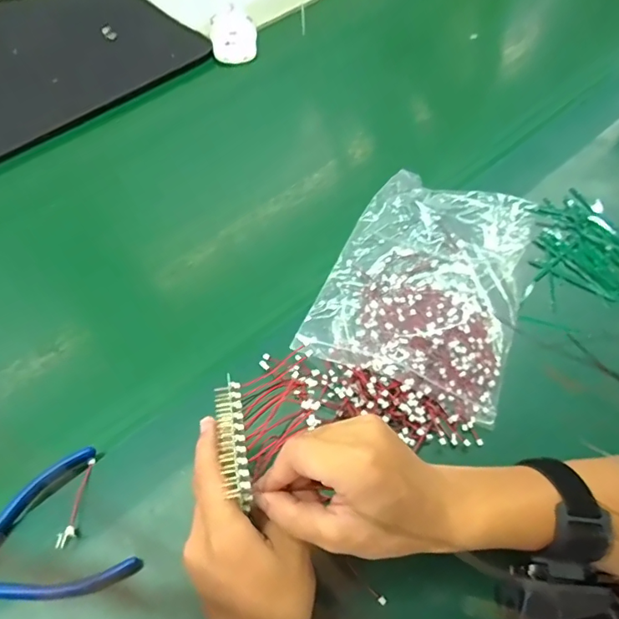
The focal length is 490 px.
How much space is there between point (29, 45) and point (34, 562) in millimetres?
683

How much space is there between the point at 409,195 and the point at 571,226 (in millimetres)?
163

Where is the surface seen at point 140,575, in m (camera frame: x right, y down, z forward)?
(-0.118, 0.188, 0.326)

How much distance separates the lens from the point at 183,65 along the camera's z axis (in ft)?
2.26

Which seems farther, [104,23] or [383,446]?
[104,23]

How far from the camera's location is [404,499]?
0.25m

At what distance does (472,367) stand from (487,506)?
15.0 centimetres

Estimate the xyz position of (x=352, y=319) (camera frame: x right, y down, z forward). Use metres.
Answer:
(0.040, 0.012, 0.436)

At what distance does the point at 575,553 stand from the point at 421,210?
33.4 centimetres

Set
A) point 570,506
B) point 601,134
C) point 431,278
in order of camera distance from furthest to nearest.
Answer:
point 601,134
point 431,278
point 570,506

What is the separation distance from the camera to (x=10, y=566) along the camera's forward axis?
1.101 feet

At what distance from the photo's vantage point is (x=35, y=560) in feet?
1.10

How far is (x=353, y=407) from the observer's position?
15.02 inches

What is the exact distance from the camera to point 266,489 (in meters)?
0.27

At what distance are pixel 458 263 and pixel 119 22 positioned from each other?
61.3cm

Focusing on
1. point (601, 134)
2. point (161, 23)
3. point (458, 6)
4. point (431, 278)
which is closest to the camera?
point (431, 278)

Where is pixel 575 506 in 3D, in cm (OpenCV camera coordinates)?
(16.7, 12.4, 28.1)

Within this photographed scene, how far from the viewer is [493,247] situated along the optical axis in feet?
1.57

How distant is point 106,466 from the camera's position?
14.79 inches

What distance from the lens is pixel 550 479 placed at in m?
0.29

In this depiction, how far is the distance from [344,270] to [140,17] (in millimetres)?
559

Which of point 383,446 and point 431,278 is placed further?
point 431,278

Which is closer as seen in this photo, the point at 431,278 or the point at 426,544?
the point at 426,544
